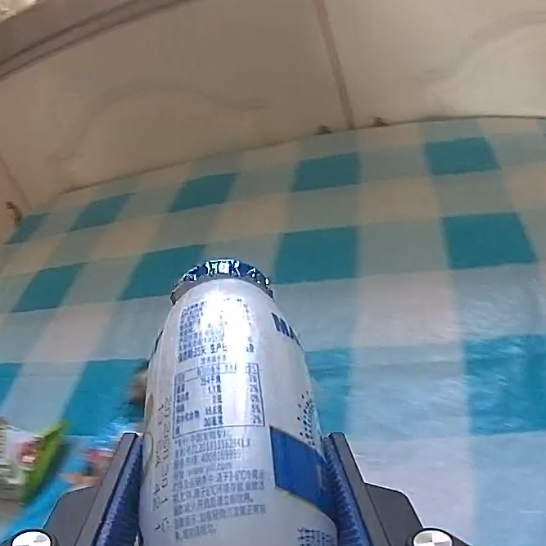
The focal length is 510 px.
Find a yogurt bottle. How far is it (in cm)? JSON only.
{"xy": [238, 530], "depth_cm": 8.4}
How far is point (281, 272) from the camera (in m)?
0.320
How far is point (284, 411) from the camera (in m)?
0.105
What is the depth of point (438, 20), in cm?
34.8
